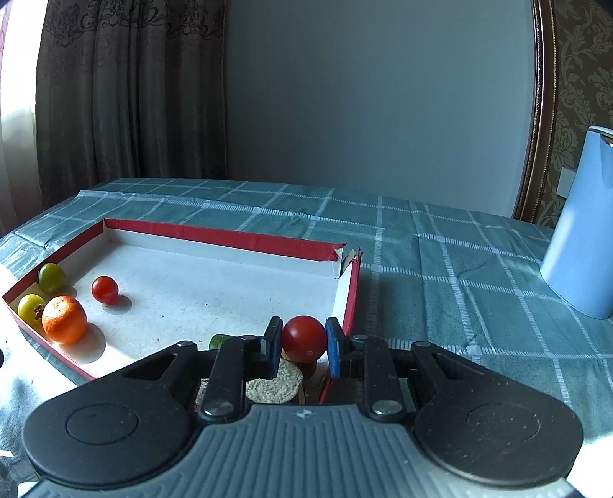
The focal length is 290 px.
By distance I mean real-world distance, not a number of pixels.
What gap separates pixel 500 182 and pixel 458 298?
2.536ft

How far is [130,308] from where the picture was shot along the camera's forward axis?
0.720 feet

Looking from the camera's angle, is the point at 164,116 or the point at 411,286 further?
the point at 164,116

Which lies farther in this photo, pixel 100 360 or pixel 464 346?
pixel 464 346

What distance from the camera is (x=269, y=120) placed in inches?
42.76

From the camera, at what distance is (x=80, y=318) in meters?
0.174

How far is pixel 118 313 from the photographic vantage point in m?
0.212

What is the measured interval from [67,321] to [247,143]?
1157mm

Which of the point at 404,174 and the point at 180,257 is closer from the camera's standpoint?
the point at 180,257

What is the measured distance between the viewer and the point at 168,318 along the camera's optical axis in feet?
0.710

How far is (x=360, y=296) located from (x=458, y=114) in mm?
835

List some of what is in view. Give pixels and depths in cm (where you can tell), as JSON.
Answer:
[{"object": "red tomato", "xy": [304, 338], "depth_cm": 12.7}, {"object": "orange", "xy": [64, 320], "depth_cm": 16.0}, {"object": "light blue jug", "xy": [581, 230]}]

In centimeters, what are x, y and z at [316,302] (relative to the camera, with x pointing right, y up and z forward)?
(1.0, -4.0, 24.3)

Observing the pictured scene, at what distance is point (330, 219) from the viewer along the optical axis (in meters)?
0.399

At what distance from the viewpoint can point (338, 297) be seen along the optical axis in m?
0.242

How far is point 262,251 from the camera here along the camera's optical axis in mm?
280

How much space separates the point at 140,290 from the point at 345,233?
252 mm

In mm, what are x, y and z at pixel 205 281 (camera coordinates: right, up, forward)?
(-94, -25, 260)
